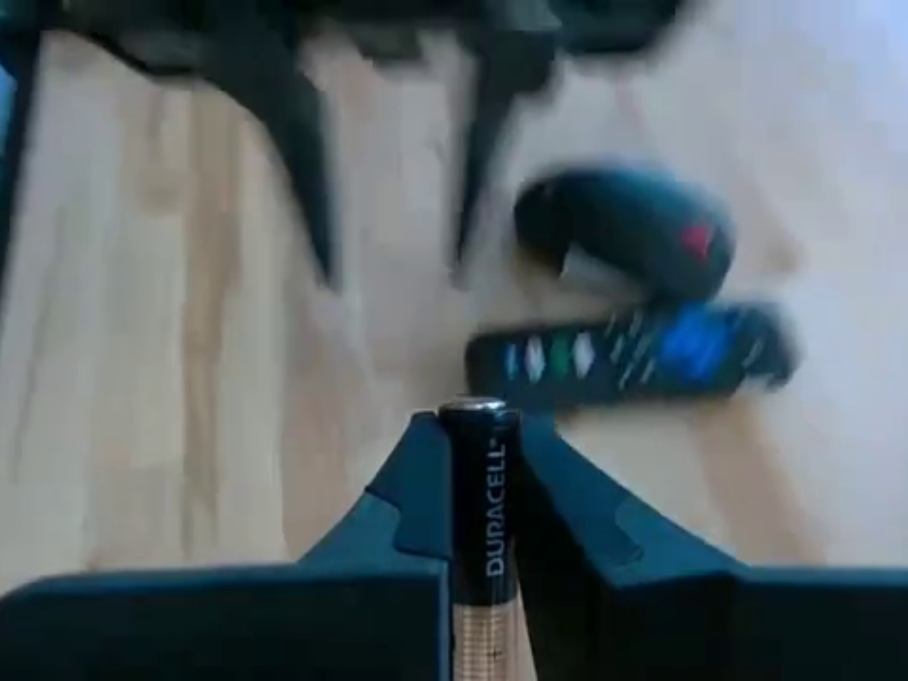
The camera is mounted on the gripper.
Would the black remote at pixel <691, 350> need a longer hook than the black-and-copper Duracell cylinder battery at pixel <481, 424> to pull it in to the camera?
[A] yes
[B] no
[A] yes
In a re-render with exponential distance fog, which would show weaker contrast, the black remote at pixel <691, 350> or the black-and-copper Duracell cylinder battery at pixel <481, 424>?
[A] the black remote
[B] the black-and-copper Duracell cylinder battery
[A] the black remote
After img = np.fliplr(img), which side of the black-and-copper Duracell cylinder battery at pixel <481, 424> is the black remote at pixel <691, 350> on, left or right?
[A] right
[B] left
[B] left
Sweeping the black-and-copper Duracell cylinder battery at pixel <481, 424> closer to the black remote at pixel <691, 350>: fingers go on which side of the black-and-copper Duracell cylinder battery at pixel <481, 424>, right or left, in the camera view?
[A] left
[B] right
[A] left
